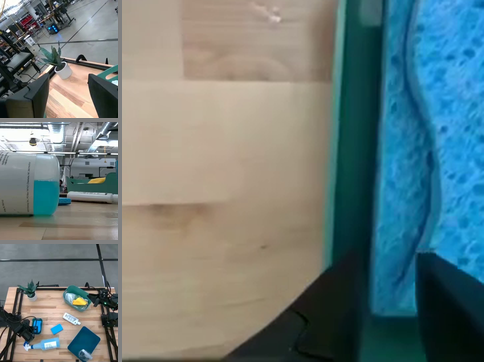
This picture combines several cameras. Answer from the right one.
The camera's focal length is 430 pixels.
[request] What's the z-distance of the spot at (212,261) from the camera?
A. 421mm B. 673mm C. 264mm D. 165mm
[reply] D. 165mm
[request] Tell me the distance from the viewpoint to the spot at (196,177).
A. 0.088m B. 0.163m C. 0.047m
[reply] B. 0.163m
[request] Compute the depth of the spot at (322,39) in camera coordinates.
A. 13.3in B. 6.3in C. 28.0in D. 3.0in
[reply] B. 6.3in
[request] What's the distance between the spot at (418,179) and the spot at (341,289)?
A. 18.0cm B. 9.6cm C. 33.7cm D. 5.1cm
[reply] D. 5.1cm
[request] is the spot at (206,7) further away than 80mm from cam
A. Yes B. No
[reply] A. Yes
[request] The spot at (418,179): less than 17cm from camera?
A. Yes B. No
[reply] A. Yes
